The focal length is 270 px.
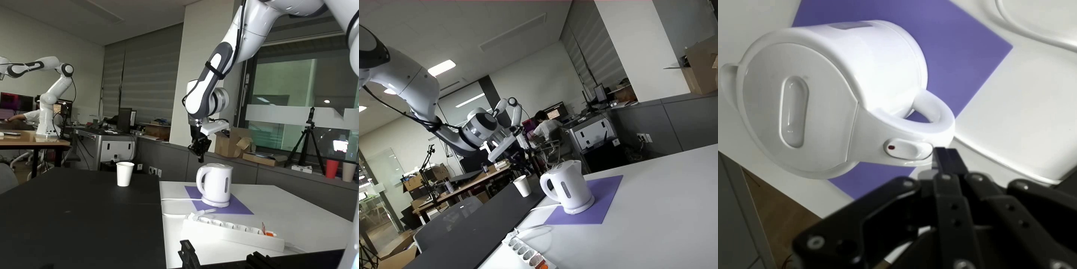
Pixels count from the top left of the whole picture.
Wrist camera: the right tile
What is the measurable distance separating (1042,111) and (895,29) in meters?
0.199

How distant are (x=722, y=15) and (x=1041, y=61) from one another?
446 millimetres

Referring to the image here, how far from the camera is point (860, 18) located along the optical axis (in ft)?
1.150

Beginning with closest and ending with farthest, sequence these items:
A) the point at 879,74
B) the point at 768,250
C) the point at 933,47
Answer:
the point at 879,74
the point at 933,47
the point at 768,250

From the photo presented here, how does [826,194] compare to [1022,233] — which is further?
[826,194]

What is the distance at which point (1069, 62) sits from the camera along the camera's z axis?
30.0 centimetres

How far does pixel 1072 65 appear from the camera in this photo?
30.0 centimetres

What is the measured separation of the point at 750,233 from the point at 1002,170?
5.811 feet

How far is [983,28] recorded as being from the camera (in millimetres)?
314

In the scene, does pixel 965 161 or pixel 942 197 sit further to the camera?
pixel 965 161

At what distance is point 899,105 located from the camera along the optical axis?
0.865ft

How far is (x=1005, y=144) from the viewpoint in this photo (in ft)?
1.158

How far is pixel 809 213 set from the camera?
164.8 centimetres

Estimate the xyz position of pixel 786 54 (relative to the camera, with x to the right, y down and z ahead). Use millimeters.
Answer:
(-79, -58, 197)

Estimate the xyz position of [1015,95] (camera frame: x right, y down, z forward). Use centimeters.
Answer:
(14.1, -4.7, 32.9)

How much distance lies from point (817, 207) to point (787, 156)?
0.298m

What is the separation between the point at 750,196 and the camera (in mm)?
1691
